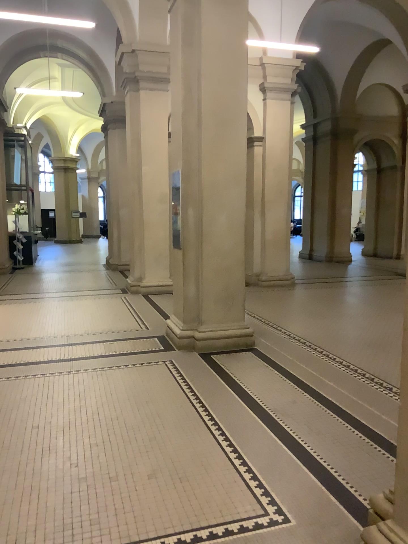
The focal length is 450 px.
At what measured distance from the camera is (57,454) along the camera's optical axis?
2887 millimetres

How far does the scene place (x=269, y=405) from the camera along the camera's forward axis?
3629 millimetres

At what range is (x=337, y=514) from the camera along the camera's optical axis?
232 cm

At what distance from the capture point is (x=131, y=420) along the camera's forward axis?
3359 mm

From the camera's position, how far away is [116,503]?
240 centimetres

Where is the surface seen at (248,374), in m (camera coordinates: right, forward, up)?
(0.44, 4.36, -1.04)

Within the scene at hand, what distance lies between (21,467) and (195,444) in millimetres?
1092

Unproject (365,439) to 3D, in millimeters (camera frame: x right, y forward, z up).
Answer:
(1113, 3092, -1192)

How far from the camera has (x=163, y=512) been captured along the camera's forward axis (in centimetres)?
233

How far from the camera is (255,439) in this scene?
308 centimetres

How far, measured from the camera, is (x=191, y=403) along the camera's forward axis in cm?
367

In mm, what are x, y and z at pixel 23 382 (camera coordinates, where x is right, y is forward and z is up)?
(-1655, 4152, -1072)

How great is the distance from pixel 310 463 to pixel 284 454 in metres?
0.17

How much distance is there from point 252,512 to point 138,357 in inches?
107

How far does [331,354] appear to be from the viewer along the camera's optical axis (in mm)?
4855
